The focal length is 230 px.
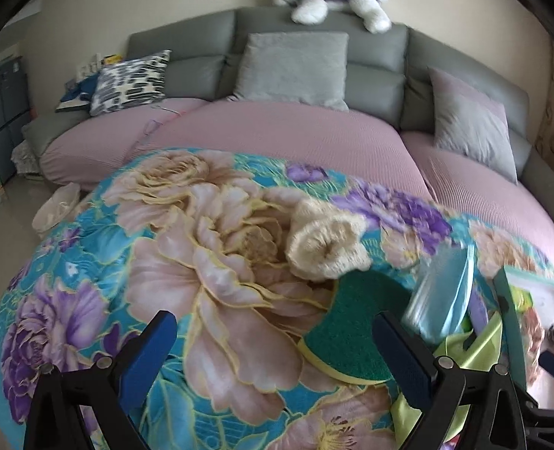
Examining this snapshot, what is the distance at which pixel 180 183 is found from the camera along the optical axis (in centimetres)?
32.7

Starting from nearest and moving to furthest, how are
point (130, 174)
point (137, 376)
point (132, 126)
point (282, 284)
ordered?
point (137, 376) → point (282, 284) → point (130, 174) → point (132, 126)

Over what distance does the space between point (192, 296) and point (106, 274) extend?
11.2 centimetres

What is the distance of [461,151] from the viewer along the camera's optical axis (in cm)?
56.8

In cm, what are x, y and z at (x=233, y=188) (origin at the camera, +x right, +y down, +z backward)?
(-6.1, -5.2, -32.1)

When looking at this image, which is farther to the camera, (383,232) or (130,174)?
(130,174)

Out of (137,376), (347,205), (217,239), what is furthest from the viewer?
(347,205)

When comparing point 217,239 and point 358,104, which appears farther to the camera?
point 358,104

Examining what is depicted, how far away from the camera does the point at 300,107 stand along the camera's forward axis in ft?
2.118

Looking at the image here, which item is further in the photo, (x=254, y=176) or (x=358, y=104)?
(x=358, y=104)

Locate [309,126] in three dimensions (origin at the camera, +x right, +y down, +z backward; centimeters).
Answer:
(8.0, -24.6, -53.8)

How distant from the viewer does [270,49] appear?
0.696 m

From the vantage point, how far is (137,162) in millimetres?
388

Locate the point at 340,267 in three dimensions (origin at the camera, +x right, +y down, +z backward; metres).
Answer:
(0.054, 0.035, -0.188)

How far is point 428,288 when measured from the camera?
0.157 m

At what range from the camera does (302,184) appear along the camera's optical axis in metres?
0.342

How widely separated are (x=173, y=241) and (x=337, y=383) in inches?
8.54

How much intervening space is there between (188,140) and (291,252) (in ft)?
1.345

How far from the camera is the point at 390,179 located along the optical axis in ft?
1.358

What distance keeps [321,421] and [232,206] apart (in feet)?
0.835

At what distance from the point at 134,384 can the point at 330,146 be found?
49.3 cm

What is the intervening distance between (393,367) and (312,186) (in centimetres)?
28.7

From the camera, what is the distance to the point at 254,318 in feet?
0.629
